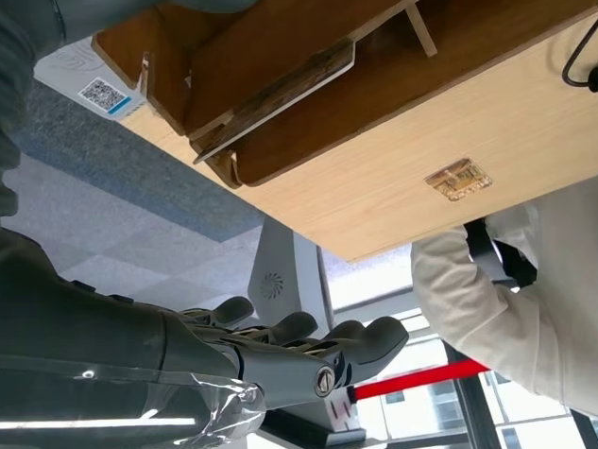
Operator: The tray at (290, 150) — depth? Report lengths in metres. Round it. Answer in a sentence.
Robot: Looking through the camera, the tray at (290, 150) is about 0.18 m away.
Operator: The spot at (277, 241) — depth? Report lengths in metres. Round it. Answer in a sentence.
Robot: Looking through the camera, the spot at (277, 241) is about 1.42 m away.
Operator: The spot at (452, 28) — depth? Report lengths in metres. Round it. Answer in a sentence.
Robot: Looking through the camera, the spot at (452, 28) is about 0.15 m away.
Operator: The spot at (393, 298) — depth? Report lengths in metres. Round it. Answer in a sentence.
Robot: Looking through the camera, the spot at (393, 298) is about 3.39 m away.
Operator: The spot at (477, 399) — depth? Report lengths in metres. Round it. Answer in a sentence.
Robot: Looking through the camera, the spot at (477, 399) is about 2.86 m away.
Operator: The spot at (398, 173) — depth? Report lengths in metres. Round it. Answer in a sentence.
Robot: Looking through the camera, the spot at (398, 173) is about 0.45 m away.
